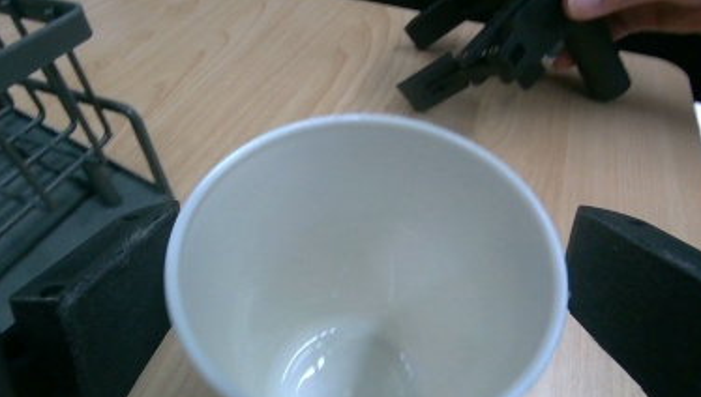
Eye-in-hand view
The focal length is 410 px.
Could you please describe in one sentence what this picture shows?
A whitish cup sits between two dark gripper jaws above a wooden-looking table, with a dark wire rack on the left and a hand holding a black gripper-like device in the background.
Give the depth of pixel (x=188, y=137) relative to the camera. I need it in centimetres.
It's roughly 24.6 cm from the lens.
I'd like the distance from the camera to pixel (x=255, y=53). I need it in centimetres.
Roughly 31.5 cm.
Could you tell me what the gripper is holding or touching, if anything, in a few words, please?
A whitish cup
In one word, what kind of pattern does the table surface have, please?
Woodgrain
